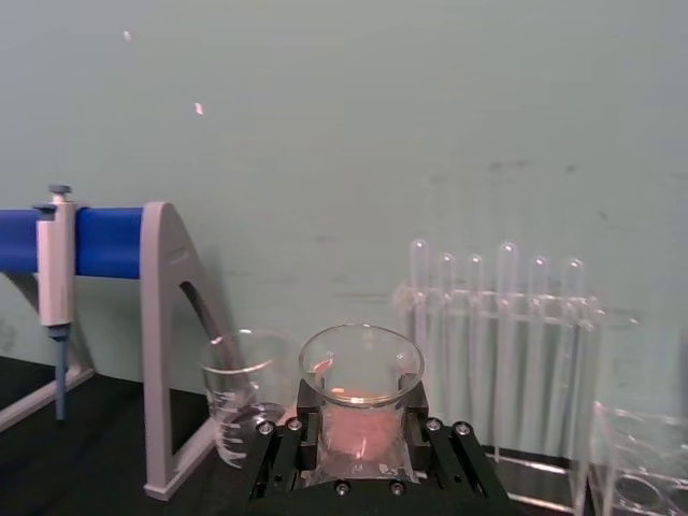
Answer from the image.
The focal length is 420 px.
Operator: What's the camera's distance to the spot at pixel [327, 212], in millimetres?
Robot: That's 428 mm.
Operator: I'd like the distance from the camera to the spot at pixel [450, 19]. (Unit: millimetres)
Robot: About 339 mm.
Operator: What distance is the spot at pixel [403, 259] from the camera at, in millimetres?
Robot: 414 mm from the camera.
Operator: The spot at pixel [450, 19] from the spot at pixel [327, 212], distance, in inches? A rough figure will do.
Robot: ~8 in
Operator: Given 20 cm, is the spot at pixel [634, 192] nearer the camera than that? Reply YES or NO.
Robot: NO
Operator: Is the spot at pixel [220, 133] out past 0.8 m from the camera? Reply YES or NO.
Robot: NO
